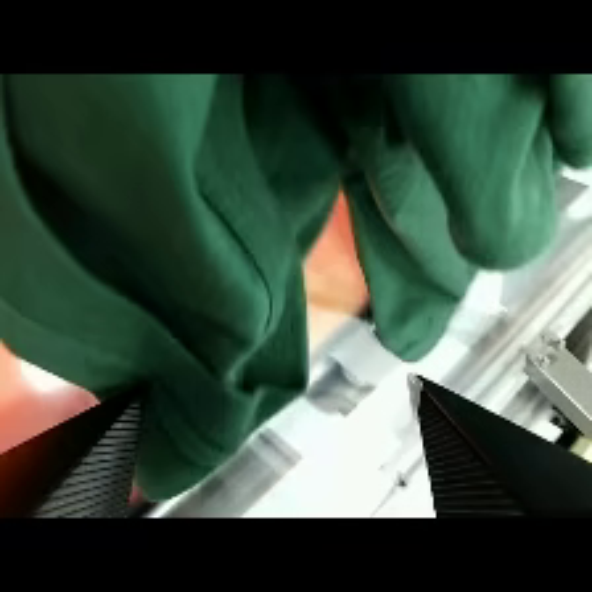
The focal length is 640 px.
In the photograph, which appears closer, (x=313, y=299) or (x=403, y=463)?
(x=313, y=299)

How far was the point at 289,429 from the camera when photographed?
0.312 metres

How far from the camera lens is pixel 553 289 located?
1.556ft

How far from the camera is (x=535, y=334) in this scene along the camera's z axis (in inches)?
17.96

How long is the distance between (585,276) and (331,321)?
28.9 cm

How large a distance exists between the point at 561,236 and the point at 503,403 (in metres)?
0.122

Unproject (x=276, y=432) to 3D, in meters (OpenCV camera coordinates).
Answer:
(0.000, 0.061, 0.307)

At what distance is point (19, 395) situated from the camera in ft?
0.629

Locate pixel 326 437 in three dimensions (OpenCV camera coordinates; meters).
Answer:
(0.026, 0.067, 0.324)

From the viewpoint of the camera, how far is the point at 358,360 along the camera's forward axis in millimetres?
331

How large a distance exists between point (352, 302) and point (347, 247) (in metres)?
0.038

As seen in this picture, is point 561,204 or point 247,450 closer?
point 247,450

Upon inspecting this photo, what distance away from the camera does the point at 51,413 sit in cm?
20.3

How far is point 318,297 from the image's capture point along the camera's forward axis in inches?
10.95

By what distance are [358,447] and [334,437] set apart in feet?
0.117

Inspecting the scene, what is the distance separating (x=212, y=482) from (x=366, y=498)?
0.429 feet

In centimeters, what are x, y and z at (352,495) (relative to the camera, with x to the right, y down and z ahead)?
(4.7, 11.6, 38.9)

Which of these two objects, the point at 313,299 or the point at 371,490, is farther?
the point at 371,490

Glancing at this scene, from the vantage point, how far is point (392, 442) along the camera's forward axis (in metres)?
0.395

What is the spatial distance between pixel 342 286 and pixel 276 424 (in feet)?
0.244

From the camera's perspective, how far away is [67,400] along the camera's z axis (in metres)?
0.205
